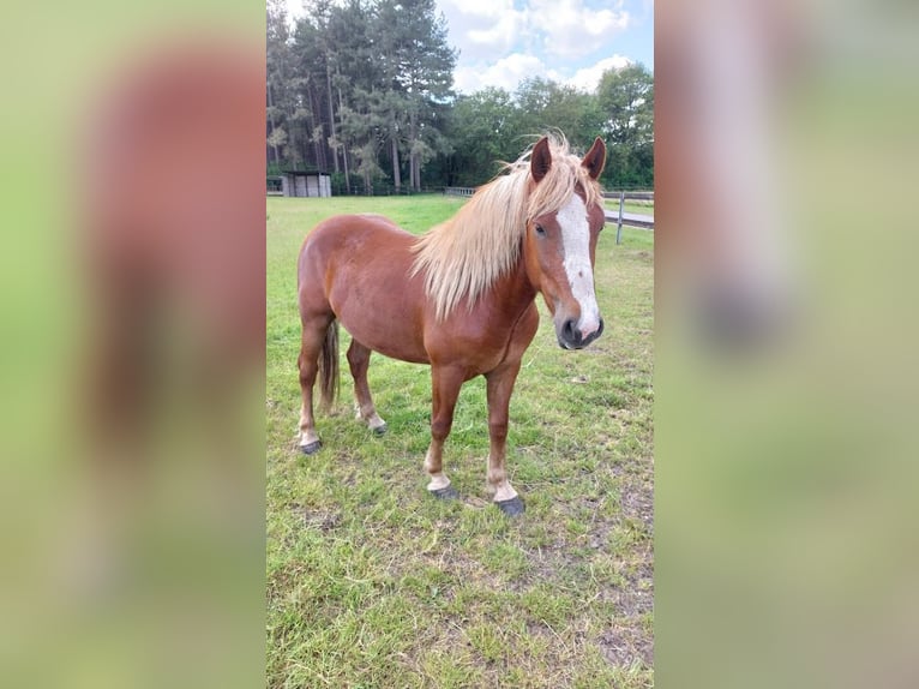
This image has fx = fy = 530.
* **camera depth of the chestnut horse:** 242 cm.
